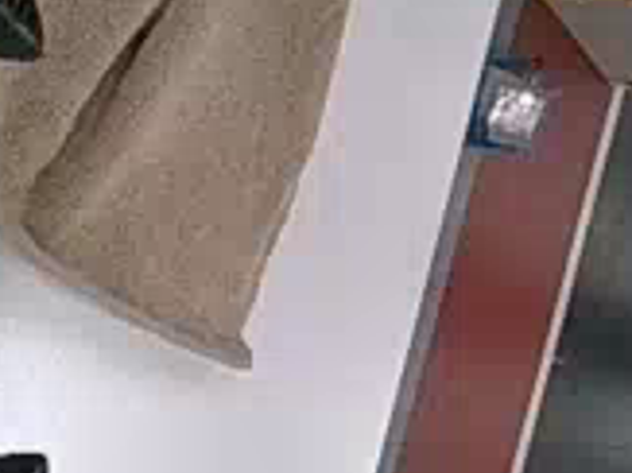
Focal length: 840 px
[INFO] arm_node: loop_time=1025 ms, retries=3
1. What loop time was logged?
1025 ms
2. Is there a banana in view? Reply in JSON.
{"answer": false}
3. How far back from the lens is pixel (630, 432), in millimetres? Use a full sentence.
In camera coordinates, pixel (630, 432) has a depth of 4012mm.
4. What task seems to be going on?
The robot may be about to handle or fold a cloth on a white surface.
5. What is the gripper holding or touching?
Nothing that can be seen
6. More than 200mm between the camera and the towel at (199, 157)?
Yes.
